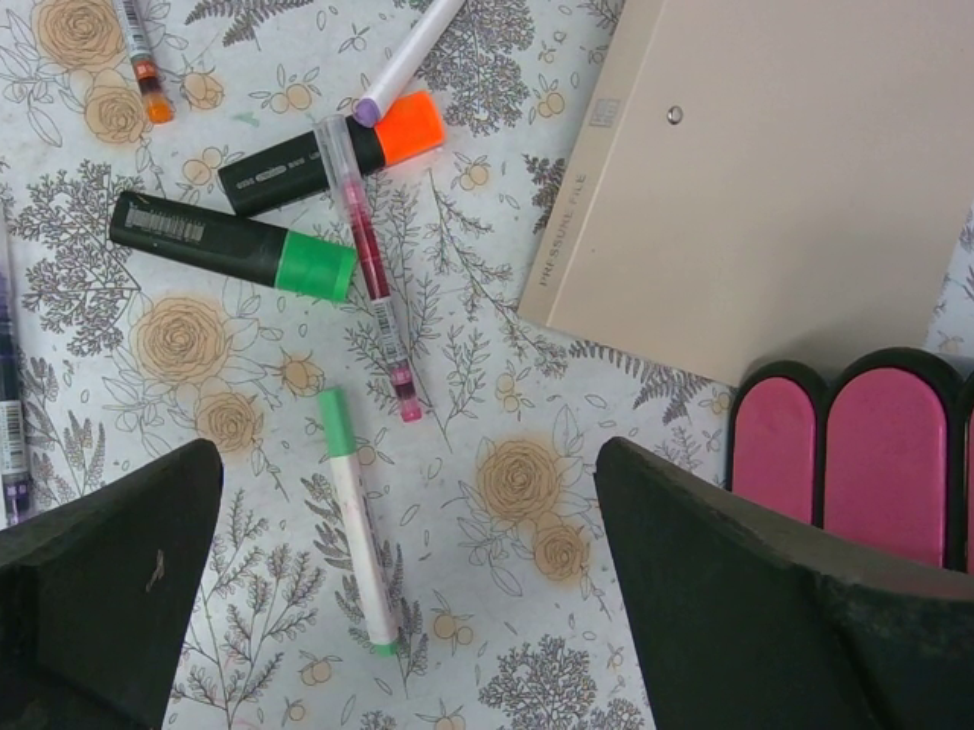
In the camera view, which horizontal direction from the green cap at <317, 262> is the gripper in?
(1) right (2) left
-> 1
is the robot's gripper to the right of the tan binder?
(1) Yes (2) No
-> 2
